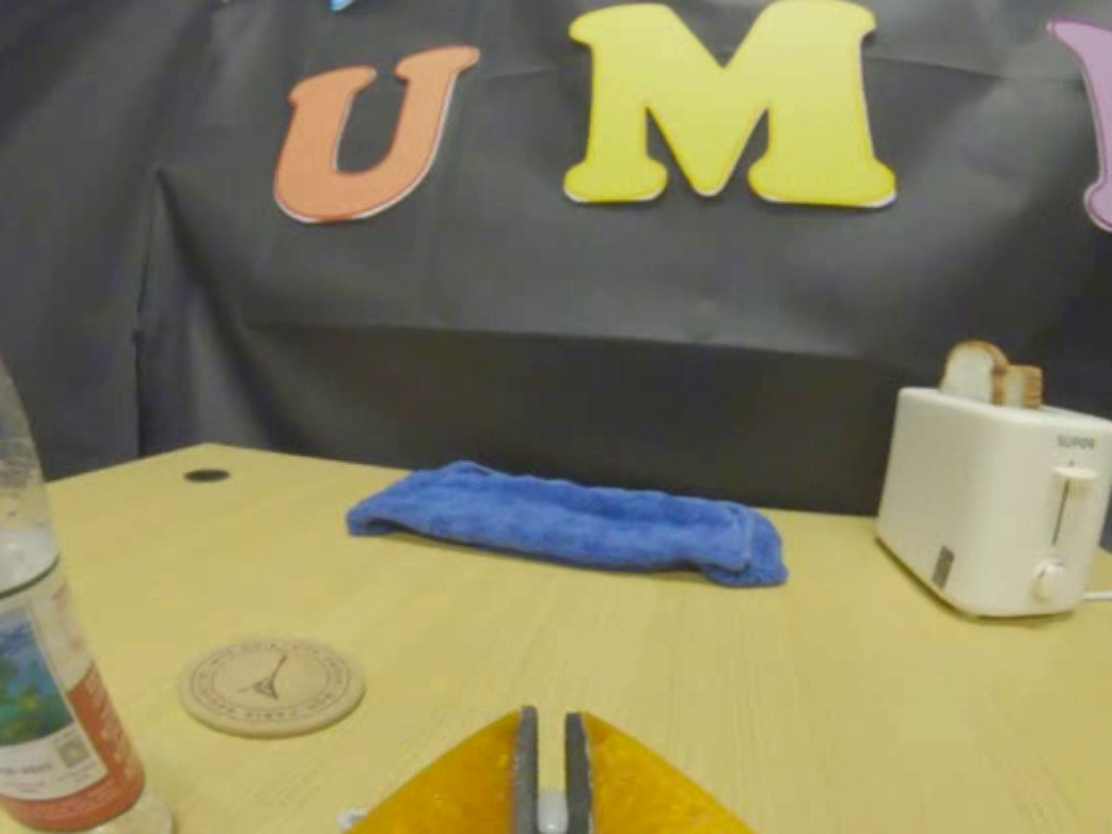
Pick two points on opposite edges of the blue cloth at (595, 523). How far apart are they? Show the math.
Actual size ≈ 35.6 cm
Edges: (377, 493), (780, 549)
Apparent size = √((780 − 377)² + (549 − 493)²) = 407 px
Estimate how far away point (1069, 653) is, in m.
0.29
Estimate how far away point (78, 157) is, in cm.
72.9
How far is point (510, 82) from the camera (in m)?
0.65
